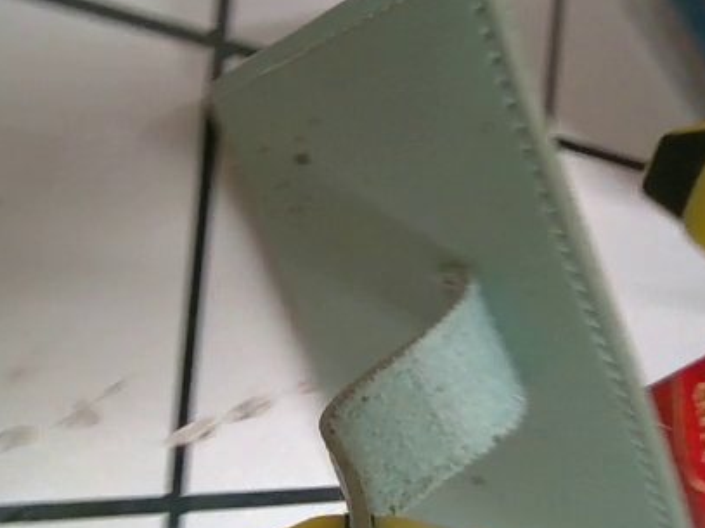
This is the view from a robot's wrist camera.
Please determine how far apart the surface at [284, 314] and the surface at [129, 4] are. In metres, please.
0.073 metres
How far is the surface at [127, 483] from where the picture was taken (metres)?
0.139 metres
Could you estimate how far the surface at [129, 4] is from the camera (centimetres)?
14.1 centimetres
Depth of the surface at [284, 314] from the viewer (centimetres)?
15.8 centimetres
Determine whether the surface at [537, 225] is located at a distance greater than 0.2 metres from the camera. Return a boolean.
false
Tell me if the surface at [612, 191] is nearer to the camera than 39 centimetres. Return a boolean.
true
